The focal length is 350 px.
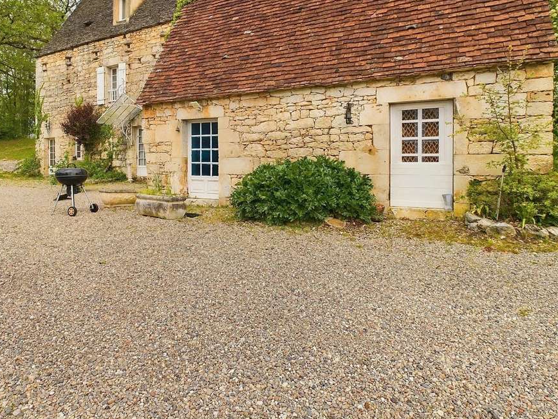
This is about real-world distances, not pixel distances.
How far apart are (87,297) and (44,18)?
25.5 metres

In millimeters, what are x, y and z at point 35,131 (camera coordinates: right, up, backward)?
(-13375, 4276, -18234)

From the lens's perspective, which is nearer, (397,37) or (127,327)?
(127,327)

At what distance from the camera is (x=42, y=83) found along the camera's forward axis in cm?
1703

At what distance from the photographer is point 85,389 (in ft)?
6.73

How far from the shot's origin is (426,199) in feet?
22.3

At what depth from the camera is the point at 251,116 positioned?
7.82 meters

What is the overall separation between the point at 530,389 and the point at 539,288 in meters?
2.00

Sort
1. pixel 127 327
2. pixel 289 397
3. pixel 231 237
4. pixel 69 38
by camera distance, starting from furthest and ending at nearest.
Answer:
pixel 69 38
pixel 231 237
pixel 127 327
pixel 289 397

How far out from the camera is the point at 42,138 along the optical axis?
56.3 feet

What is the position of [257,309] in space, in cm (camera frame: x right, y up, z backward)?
(-20, -90, -318)

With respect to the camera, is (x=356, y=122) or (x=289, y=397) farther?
(x=356, y=122)

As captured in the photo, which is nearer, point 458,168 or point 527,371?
point 527,371

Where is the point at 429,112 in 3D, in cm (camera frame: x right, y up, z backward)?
(287, 187, -671)

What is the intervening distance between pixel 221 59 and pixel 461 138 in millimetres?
5638

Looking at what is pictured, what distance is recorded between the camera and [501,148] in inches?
237

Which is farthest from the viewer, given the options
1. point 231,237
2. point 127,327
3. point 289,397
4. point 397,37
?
point 397,37

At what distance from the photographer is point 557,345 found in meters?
2.70

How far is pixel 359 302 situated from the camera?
337cm

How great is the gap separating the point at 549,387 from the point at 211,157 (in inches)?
299

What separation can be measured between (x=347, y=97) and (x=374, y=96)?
53cm

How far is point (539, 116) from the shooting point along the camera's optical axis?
5.86 m

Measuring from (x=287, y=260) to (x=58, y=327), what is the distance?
2.67 m
